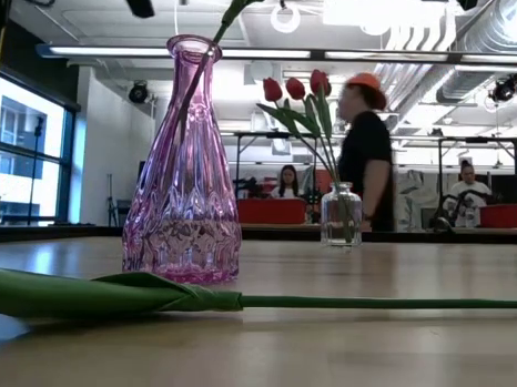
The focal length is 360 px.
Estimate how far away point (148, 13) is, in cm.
38.5
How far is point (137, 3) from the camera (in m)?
0.37
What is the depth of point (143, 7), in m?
0.38
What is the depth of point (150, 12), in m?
0.39
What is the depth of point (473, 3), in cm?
48.8
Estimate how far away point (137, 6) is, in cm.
37.4
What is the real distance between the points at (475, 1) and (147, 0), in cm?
41.2
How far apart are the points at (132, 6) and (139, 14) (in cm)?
1.0
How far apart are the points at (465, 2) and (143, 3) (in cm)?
40.1
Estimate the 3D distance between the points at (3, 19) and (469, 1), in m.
0.53
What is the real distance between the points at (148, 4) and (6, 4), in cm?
12.5
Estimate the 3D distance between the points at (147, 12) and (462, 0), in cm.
41.0
